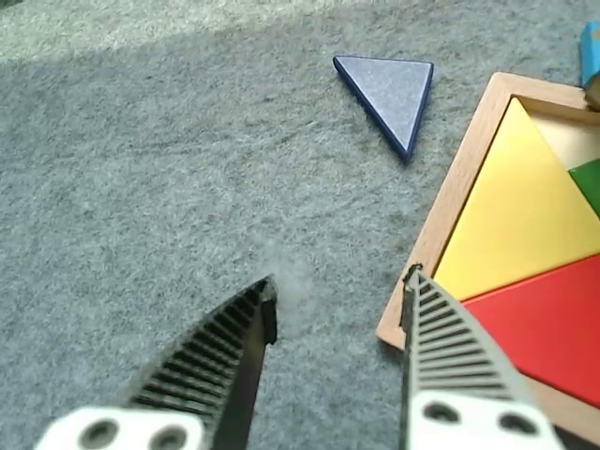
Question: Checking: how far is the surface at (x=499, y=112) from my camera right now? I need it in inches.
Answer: 6.6 in

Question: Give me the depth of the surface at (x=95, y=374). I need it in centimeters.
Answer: 18.7 cm

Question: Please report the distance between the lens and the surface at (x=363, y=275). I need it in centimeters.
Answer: 16.9 cm

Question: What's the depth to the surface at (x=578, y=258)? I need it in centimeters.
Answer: 14.1 cm

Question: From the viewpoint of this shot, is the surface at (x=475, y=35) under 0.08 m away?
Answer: no

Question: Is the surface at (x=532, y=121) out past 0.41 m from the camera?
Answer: no

